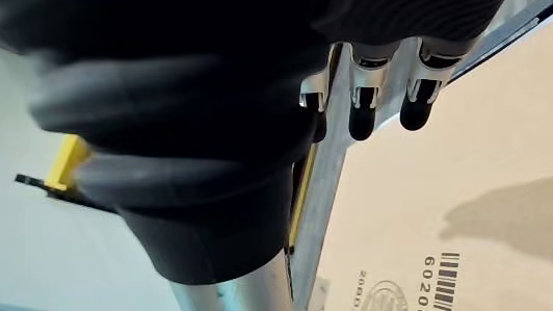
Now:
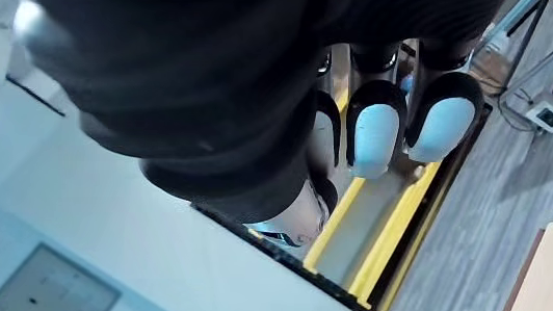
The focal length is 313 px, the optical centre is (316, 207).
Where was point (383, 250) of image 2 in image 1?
hidden
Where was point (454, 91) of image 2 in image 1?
moved
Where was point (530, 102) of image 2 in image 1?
hidden
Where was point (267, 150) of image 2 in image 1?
on the gripper
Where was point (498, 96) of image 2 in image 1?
hidden
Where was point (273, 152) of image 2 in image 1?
on the gripper
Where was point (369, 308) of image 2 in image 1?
hidden
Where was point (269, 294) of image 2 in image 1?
hidden
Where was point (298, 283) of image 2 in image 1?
hidden
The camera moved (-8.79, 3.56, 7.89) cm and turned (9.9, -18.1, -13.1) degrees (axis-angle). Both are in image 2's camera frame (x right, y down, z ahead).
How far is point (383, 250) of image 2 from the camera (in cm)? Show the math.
Same point in image 1: hidden, so can't triangulate
Depth by eye: about 198.9 cm
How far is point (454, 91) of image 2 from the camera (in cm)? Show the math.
Same point in image 1: it moved, so can't triangulate
Depth by eye: about 10.5 cm
